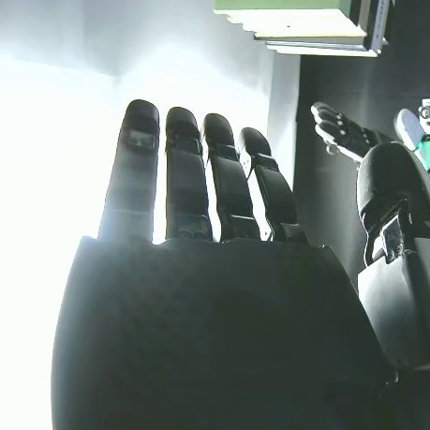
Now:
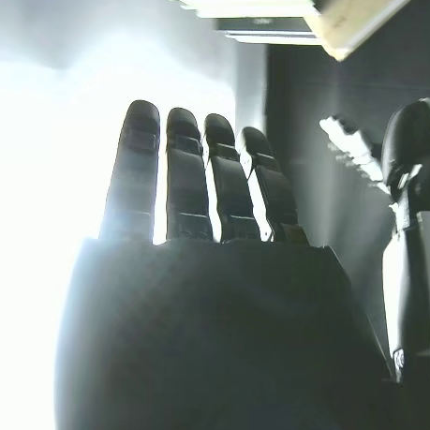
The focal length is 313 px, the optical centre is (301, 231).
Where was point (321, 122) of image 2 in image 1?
hidden
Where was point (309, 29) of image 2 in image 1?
[346, 42]
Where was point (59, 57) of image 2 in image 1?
[114, 65]
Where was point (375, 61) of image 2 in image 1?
[406, 71]
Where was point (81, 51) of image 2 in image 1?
[134, 60]
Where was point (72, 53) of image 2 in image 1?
[126, 62]
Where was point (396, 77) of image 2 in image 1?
[427, 86]
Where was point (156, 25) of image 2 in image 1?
[201, 37]
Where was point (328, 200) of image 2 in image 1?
[354, 207]
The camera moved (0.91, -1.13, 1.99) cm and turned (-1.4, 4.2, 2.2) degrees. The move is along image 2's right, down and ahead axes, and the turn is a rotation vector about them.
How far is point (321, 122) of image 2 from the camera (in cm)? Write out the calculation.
Match in image 1: hidden, so can't triangulate
Estimated depth ≈ 90.9 cm
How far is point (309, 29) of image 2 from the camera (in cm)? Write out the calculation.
Match in image 1: (346, 42)
Lens distortion: small
Corrected for the turn = (346, 42) rotated by (1.4, -4.2, -2.2) degrees = (316, 32)
Parallax in x = 316 - 309 = 7 px, too small to triangulate
Estimated depth ≈ 39.7 cm
